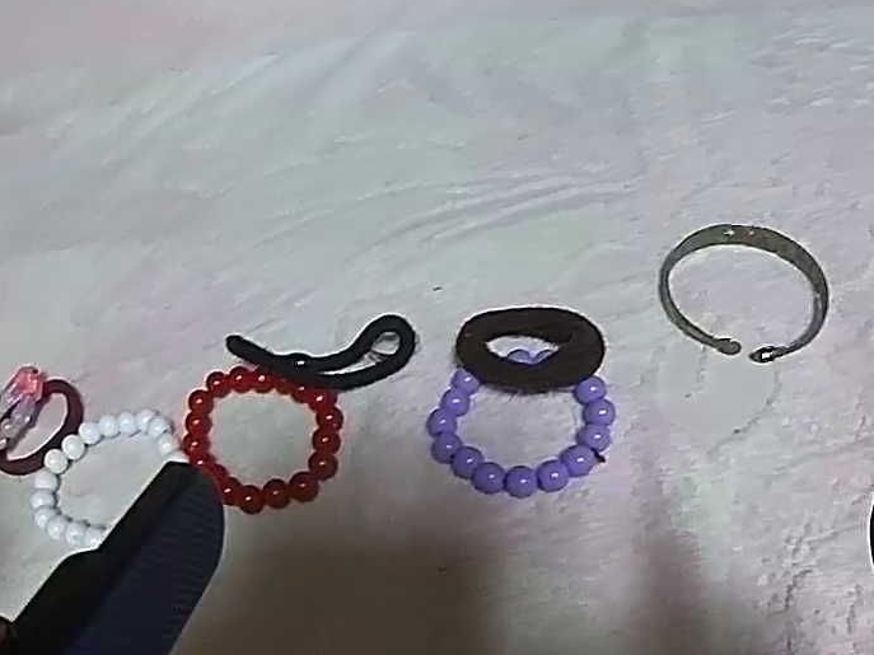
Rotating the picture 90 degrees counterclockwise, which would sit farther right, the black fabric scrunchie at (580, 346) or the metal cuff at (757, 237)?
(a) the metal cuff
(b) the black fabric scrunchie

b

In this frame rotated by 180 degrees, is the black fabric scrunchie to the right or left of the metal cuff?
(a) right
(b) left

a

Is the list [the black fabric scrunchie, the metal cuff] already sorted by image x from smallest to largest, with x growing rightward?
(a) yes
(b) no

a

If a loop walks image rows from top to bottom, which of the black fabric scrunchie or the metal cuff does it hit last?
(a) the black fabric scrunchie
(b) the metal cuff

a

